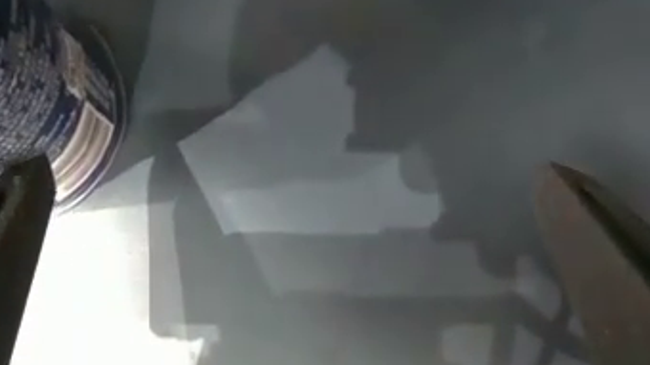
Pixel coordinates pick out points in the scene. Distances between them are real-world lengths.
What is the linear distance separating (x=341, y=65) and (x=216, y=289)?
85mm

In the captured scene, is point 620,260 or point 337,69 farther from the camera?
point 337,69

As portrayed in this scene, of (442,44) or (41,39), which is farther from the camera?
(442,44)

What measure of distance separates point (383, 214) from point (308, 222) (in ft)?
0.08

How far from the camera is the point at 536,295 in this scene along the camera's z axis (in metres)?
0.21

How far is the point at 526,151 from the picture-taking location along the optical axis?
0.21m

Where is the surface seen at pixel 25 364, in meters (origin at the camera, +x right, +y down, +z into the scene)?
(-0.099, 0.060, 0.196)

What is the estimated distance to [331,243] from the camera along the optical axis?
8.27 inches

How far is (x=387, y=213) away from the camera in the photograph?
21.3cm

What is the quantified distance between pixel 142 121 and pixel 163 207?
29 millimetres

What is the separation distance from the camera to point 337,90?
21.3cm

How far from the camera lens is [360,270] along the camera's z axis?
211 mm

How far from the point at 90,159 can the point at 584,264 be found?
0.402 feet

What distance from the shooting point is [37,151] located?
12.8 centimetres

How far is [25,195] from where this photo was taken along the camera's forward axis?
0.344ft

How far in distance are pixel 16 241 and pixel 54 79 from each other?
38 millimetres

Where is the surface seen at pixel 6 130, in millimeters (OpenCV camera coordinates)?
(-59, -10, 110)

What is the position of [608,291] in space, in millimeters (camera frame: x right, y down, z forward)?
(43, 17, 102)

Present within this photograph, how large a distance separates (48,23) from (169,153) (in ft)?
0.30

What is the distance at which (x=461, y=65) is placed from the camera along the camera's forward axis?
0.703 feet

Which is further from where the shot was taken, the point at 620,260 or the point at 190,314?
the point at 190,314
